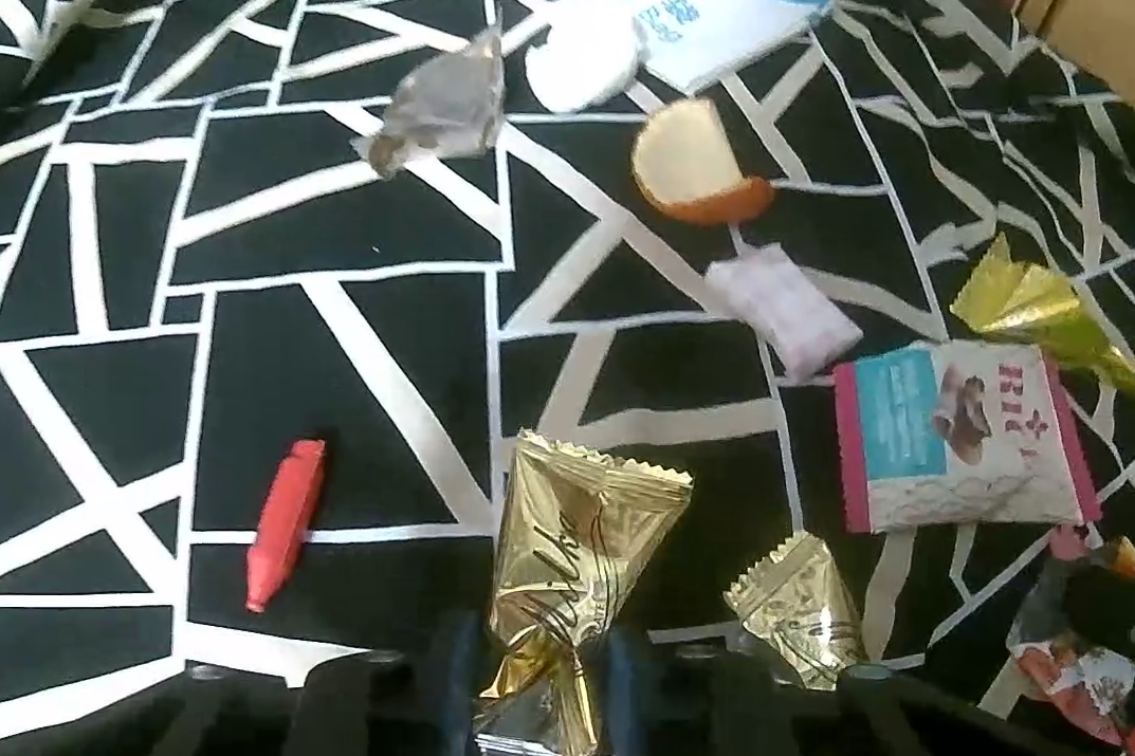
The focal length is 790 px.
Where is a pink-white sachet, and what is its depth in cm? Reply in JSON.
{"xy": [783, 303], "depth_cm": 22.4}
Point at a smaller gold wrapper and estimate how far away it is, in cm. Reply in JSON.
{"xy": [799, 610], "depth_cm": 17.5}
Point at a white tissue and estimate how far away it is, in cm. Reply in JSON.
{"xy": [582, 66], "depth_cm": 26.6}
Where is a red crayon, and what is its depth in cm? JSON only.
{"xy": [286, 520], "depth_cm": 19.0}
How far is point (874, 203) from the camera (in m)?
0.263
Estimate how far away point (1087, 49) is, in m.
0.313
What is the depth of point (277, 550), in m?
0.187
